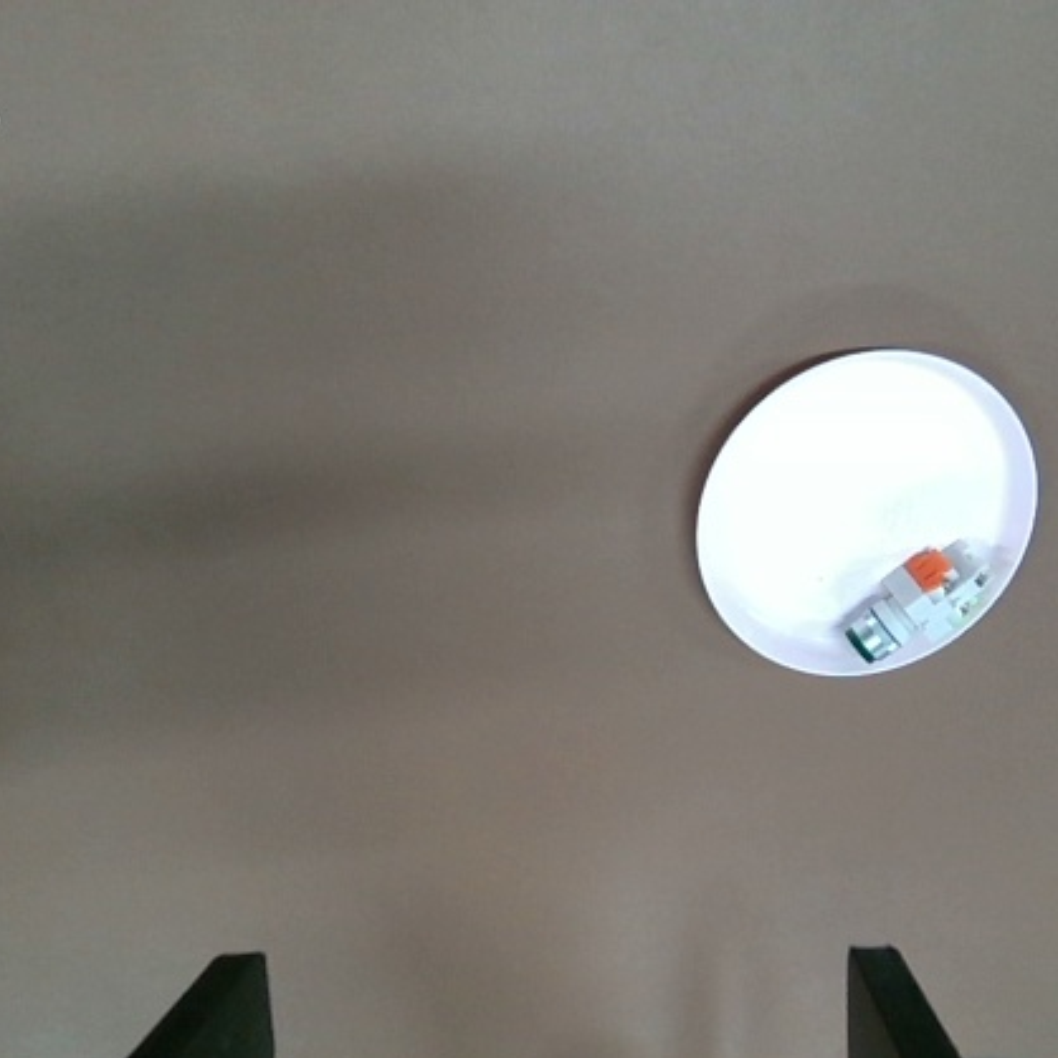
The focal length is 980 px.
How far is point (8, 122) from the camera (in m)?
0.415
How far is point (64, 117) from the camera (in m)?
0.417
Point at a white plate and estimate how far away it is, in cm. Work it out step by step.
Pixel: (879, 456)
Opposite edges: (742, 637), (990, 388)
Size in the image = sqrt((990 - 742)**2 + (637 - 388)**2) = 351 px
True size ~ 18.4 cm
Depth = focal length * true size / size in the image = 980 * 18.4 / 351 = 51.4 cm
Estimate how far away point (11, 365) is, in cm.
45.9
